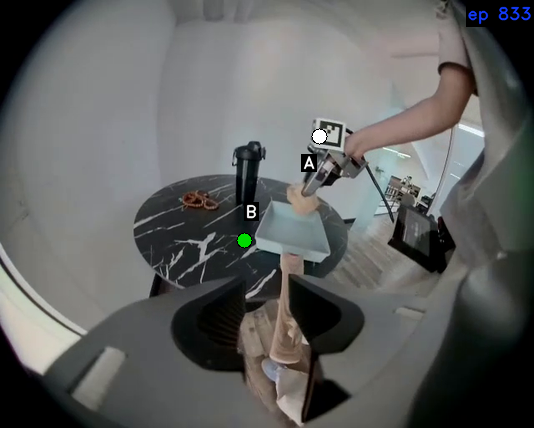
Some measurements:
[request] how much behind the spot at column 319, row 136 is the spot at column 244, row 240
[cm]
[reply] 6.6
